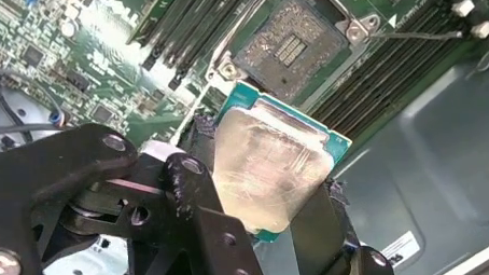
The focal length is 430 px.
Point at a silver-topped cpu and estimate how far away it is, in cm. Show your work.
Pixel: (271, 173)
Edges: (214, 137), (311, 193)
Size in pixels = √((311 - 214)² + (193 - 137)²) = 112 px
Real size ≈ 4.0 cm
Depth = focal length · real size / size in pixels = 430 · 4.0 / 112 = 15.4 cm
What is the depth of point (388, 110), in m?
0.303
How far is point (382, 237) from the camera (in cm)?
25.2
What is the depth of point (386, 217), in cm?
26.1
